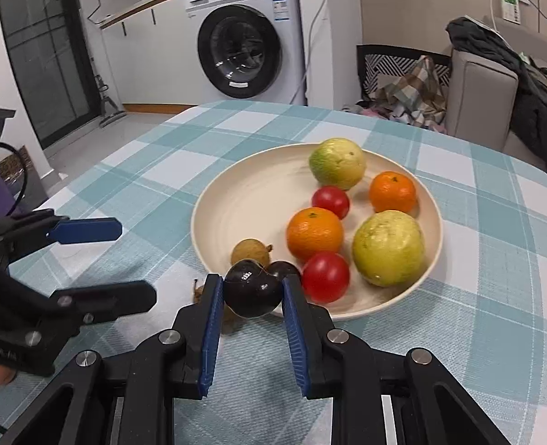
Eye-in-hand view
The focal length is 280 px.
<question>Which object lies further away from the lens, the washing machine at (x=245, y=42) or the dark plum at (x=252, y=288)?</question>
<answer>The washing machine</answer>
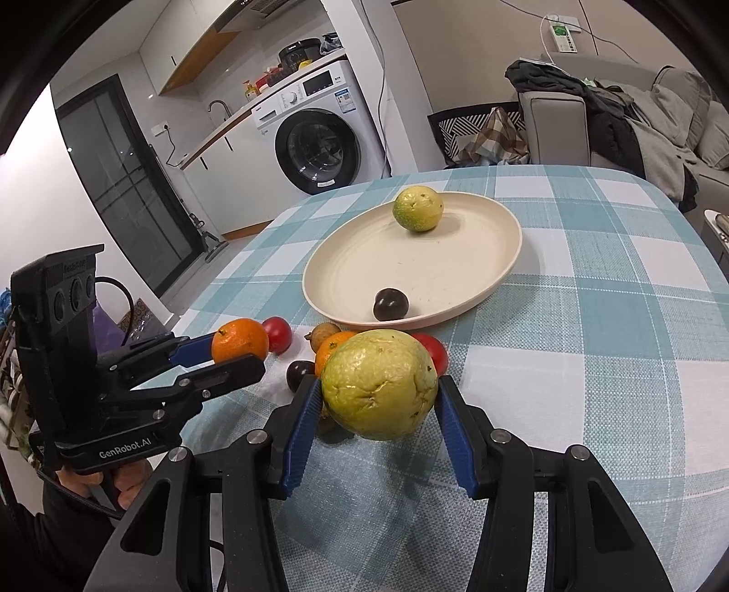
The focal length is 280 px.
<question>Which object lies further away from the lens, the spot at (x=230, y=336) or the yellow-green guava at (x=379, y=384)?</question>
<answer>The spot at (x=230, y=336)</answer>
